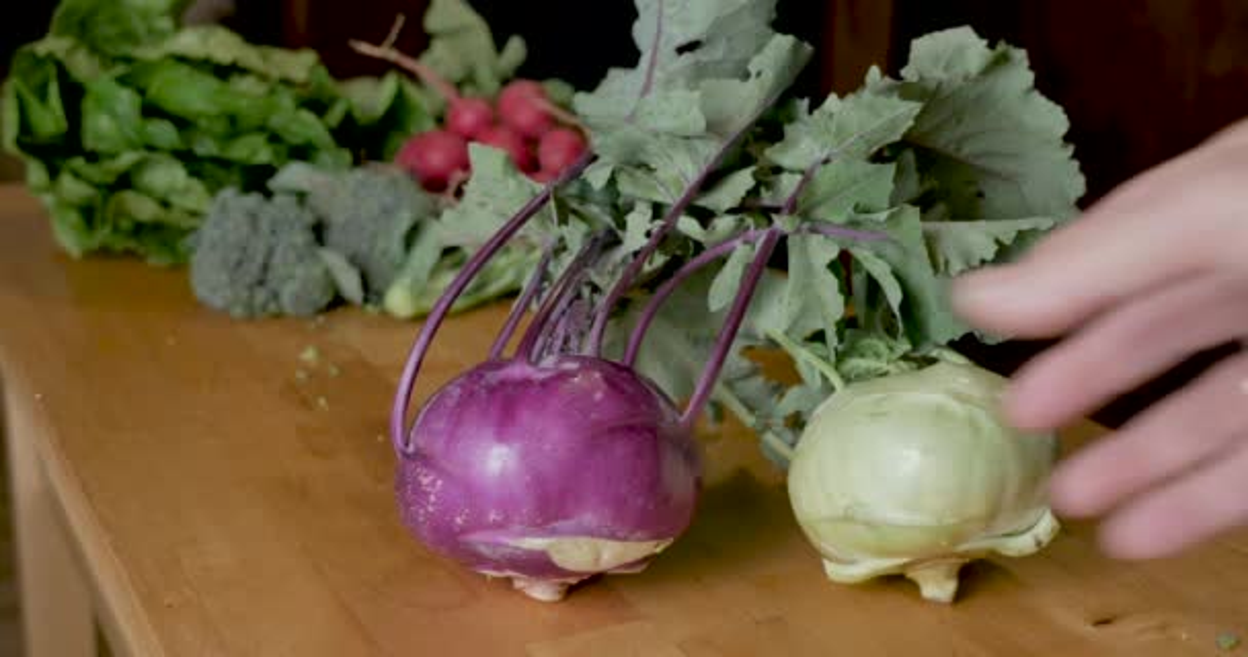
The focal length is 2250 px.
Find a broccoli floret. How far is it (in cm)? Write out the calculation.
Pixel: (259, 257)
Endpoints: (200, 228), (335, 294)
Size in the image = sqrt((335 - 200)**2 + (294 - 228)**2) = 150 px
Actual size ~ 6.8 cm
Depth = focal length * actual size / size in the image = 2250 * 6.8 / 150 = 102.0 cm
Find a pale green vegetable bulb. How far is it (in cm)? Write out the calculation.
Pixel: (920, 479)
Endpoints: (789, 485), (1049, 471)
Size in the image = sqrt((1049 - 789)**2 + (485 - 471)**2) = 260 px
Actual size ~ 8.4 cm
Depth = focal length * actual size / size in the image = 2250 * 8.4 / 260 = 72.7 cm
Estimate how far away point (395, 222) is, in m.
1.049
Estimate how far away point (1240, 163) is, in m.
0.511
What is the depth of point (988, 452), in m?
0.715
